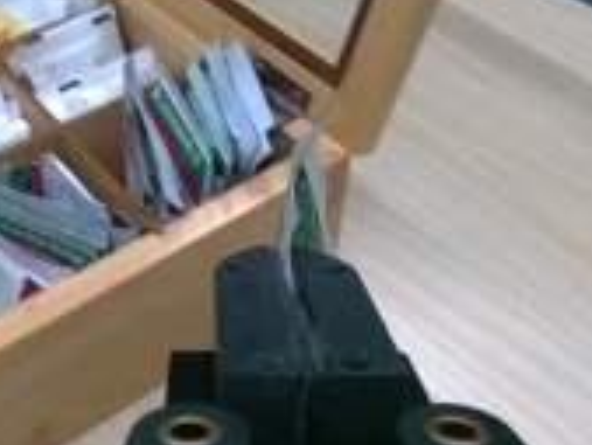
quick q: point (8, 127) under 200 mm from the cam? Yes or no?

no

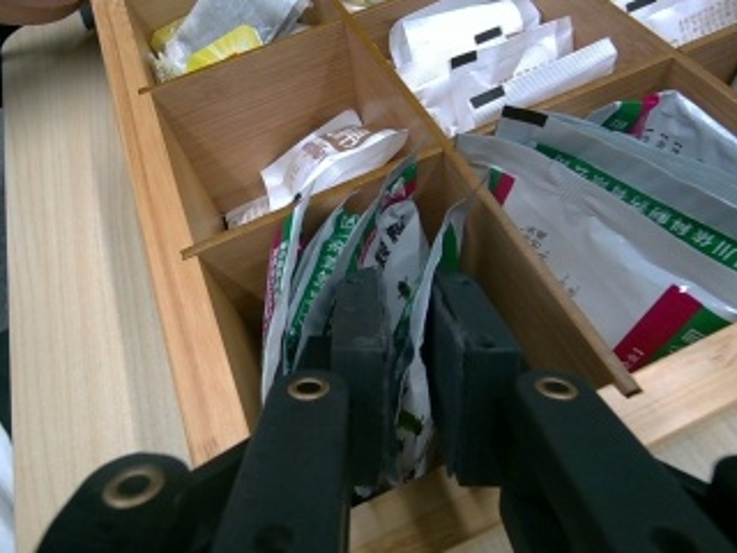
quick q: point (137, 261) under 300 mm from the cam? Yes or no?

yes

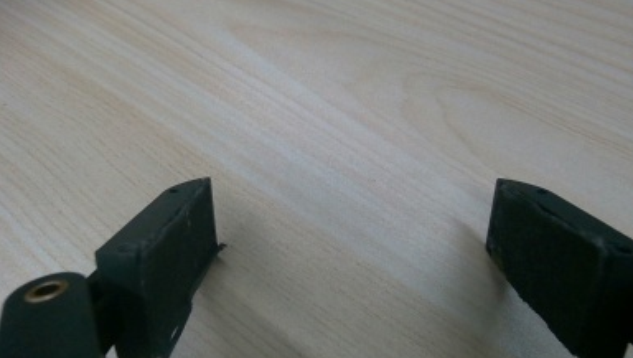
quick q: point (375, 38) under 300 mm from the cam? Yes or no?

yes

